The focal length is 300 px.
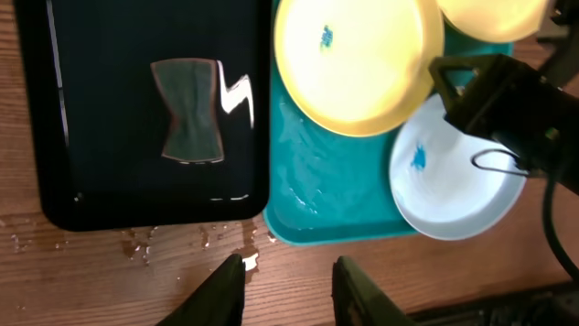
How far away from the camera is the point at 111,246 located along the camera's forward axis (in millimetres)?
294

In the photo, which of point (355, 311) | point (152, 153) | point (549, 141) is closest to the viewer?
point (355, 311)

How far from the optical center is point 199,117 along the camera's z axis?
0.268 metres

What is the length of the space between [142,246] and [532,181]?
51.9cm

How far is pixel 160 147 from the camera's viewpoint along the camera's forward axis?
0.929 feet

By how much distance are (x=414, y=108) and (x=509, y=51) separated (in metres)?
0.153

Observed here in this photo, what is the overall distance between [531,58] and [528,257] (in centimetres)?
29.7

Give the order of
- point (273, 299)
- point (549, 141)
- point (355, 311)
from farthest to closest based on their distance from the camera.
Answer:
point (273, 299) > point (549, 141) > point (355, 311)

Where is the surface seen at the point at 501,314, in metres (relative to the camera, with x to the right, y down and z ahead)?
(0.319, 0.228, 0.440)

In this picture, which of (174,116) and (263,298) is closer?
(174,116)

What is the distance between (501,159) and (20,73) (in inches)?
20.42

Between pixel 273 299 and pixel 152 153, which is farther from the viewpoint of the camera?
pixel 273 299

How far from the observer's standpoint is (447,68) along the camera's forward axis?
30.0cm

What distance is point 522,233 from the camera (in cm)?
44.0

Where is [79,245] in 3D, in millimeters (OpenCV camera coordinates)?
(-204, 80, 286)

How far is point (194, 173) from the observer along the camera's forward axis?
29.6cm

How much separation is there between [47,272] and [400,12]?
0.441 m

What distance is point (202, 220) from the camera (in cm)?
29.1

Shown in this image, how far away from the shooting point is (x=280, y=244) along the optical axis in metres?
0.342

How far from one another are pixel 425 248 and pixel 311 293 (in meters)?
0.166

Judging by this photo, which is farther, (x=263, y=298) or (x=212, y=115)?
(x=263, y=298)

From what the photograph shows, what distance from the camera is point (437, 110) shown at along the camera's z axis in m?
0.344

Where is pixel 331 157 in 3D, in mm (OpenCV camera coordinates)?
(47, -6, 334)
